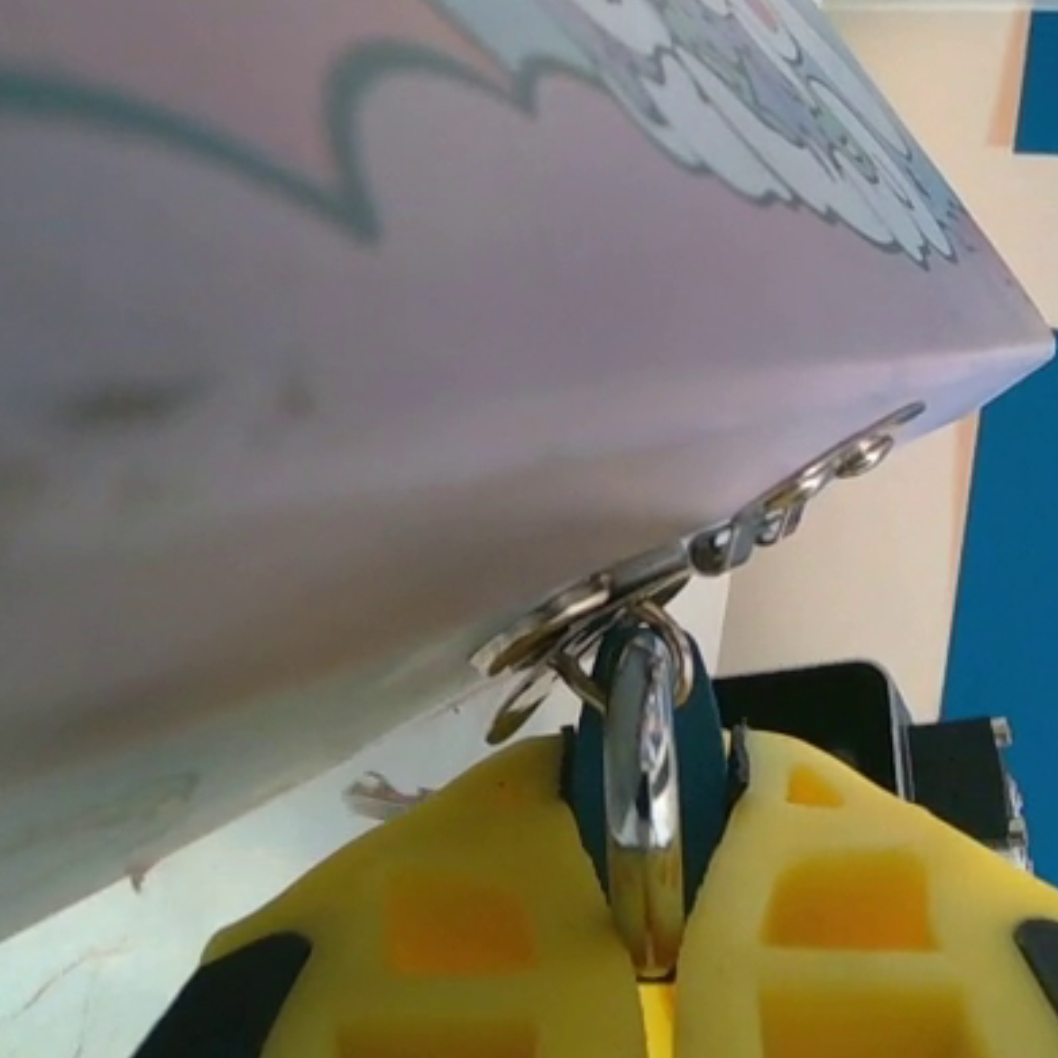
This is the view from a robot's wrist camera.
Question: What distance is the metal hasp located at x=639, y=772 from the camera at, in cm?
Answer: 7.2 centimeters, roughly.

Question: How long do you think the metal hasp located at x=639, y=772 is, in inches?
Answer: Estimated 0.9 inches.

